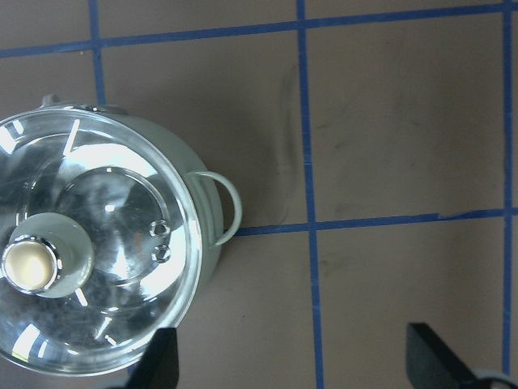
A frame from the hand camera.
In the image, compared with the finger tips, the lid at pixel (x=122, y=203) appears higher.
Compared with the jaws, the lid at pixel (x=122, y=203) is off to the left.
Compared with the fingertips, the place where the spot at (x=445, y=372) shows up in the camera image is lower.
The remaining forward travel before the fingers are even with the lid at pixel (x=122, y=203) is 23.6 cm.
